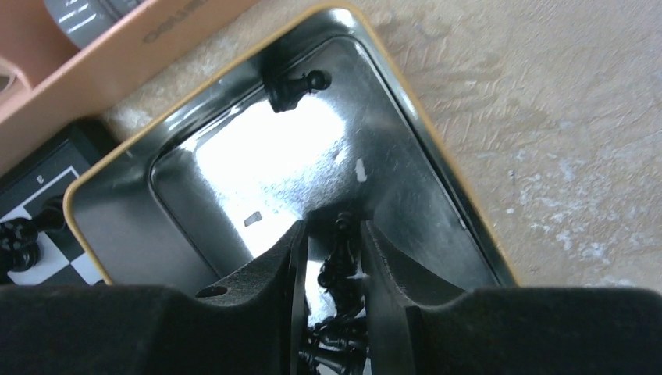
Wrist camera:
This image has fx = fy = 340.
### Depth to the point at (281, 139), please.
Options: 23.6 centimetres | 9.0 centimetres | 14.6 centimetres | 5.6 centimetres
14.6 centimetres

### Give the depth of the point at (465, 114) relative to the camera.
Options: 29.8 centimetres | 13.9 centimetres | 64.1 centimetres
13.9 centimetres

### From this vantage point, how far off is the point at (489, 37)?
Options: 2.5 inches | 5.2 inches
5.2 inches

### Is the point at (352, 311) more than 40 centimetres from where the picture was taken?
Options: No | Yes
No

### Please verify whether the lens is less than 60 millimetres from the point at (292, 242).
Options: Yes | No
No

